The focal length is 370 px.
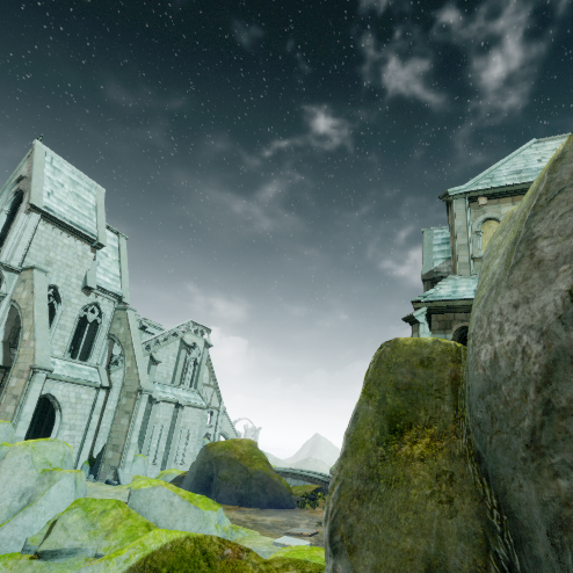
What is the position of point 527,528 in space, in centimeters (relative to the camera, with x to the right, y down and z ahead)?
(103, 103, 149)

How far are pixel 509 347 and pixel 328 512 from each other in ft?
4.25

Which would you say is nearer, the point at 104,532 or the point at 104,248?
the point at 104,532

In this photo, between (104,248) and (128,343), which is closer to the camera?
(128,343)

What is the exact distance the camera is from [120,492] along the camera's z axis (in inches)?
803

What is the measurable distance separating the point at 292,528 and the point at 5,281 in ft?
69.4

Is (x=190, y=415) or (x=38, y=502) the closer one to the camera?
(x=38, y=502)

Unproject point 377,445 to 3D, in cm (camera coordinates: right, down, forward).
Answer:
(56, 98, 220)

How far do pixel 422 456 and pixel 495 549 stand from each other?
54cm

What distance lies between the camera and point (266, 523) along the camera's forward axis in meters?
16.2

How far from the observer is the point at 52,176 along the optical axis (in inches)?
1063

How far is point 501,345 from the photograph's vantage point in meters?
1.78

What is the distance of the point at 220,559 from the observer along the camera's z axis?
402cm

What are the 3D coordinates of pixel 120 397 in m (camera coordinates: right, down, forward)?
(-11.11, 7.54, 25.39)

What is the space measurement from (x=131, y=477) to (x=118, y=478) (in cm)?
81

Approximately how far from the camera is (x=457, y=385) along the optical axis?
2360 mm

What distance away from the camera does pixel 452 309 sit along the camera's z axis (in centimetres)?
1331

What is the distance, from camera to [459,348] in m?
2.65

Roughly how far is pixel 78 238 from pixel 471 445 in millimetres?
29880

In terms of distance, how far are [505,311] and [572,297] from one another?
0.37 m

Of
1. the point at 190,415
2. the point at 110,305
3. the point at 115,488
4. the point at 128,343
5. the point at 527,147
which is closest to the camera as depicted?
the point at 527,147

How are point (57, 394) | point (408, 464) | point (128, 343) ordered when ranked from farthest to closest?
point (128, 343) > point (57, 394) > point (408, 464)

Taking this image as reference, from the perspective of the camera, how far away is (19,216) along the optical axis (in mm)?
23961
